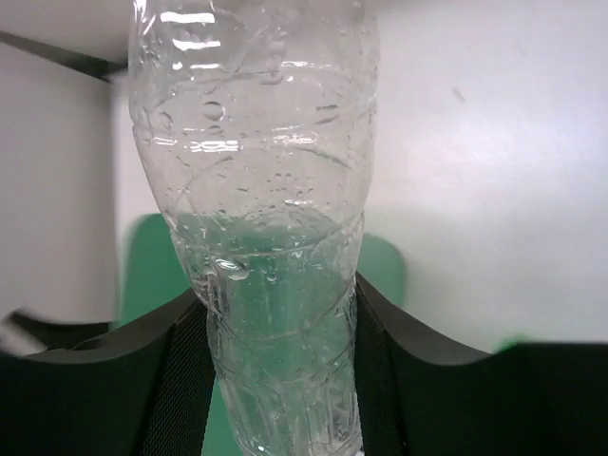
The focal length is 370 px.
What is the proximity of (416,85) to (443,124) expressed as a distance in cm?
6.2

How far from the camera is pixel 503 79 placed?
1.320 feet

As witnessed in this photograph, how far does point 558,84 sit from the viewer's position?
1.232ft

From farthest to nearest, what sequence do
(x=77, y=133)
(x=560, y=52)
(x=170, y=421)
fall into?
(x=77, y=133) > (x=560, y=52) > (x=170, y=421)

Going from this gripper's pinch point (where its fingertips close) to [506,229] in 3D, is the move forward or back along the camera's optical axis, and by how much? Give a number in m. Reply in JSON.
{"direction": "forward", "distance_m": 0.253}

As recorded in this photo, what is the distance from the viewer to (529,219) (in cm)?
39.1

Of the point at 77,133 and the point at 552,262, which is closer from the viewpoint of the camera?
the point at 552,262

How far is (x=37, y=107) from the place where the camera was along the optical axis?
0.736 meters

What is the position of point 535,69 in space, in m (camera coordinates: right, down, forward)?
(0.242, -0.172, 0.386)

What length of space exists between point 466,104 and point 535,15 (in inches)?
4.14

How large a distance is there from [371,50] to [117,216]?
2.105ft

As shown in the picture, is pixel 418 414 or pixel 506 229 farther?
pixel 506 229

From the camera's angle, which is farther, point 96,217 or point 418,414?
point 96,217

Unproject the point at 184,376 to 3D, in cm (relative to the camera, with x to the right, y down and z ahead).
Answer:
(-2.9, 3.5, 9.0)

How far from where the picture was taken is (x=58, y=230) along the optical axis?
0.781 meters

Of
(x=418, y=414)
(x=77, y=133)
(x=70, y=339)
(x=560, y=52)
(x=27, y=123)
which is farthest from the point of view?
(x=77, y=133)

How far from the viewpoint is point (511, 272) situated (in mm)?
400

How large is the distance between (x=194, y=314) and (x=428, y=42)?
464mm

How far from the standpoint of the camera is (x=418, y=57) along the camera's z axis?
0.452 m

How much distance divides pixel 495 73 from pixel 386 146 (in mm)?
143

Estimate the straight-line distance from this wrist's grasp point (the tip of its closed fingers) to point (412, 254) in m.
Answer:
0.340

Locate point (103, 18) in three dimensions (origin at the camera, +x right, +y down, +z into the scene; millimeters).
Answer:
(-349, -373, 637)

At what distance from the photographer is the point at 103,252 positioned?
864mm

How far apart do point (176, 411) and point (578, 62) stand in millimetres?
464

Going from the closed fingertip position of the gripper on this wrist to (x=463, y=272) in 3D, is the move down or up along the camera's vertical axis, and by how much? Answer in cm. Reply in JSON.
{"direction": "down", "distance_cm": 2.8}

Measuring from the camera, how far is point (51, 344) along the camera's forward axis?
39.5cm

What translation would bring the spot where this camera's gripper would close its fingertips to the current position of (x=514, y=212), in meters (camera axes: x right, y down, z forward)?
(0.233, -0.040, 0.249)
